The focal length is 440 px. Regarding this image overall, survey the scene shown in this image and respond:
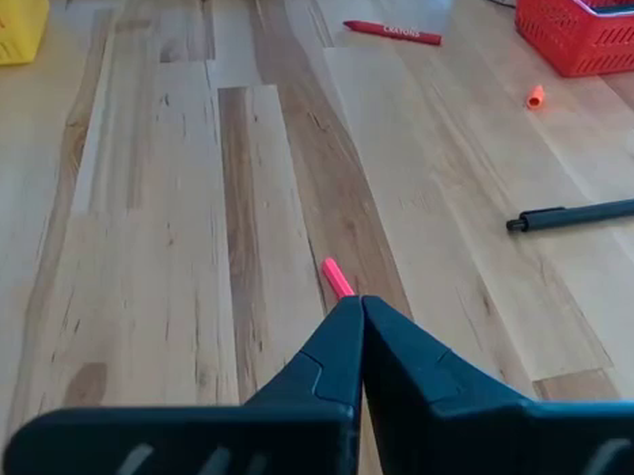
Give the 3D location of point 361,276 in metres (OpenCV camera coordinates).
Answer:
(0.024, 0.020, 0.232)

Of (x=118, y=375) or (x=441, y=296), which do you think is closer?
(x=118, y=375)

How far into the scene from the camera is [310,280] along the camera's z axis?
0.230 metres

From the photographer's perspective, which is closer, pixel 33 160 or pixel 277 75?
pixel 33 160

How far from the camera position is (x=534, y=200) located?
10.66 inches

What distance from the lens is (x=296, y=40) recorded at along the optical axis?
1.239ft

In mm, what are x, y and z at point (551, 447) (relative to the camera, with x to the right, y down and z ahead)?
(19, 17, 35)

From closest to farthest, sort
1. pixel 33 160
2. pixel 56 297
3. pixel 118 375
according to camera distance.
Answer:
pixel 118 375
pixel 56 297
pixel 33 160

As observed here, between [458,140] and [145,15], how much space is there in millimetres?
297

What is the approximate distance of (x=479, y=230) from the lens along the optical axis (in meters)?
0.254

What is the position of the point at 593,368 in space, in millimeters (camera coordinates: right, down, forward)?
(131, 62, 204)

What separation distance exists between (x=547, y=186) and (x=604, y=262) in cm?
6.0

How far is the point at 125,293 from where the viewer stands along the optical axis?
0.727 feet

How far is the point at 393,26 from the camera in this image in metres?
0.399

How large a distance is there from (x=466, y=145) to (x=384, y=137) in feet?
0.183

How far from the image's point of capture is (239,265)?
0.769 ft

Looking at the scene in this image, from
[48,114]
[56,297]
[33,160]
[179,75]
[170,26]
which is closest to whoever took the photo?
[56,297]

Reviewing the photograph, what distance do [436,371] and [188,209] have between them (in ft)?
0.702

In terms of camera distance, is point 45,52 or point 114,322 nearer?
point 114,322

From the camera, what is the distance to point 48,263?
231 mm

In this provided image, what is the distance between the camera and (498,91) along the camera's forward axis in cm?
34.1

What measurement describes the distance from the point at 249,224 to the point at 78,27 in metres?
0.271

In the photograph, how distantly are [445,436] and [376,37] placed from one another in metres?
0.391
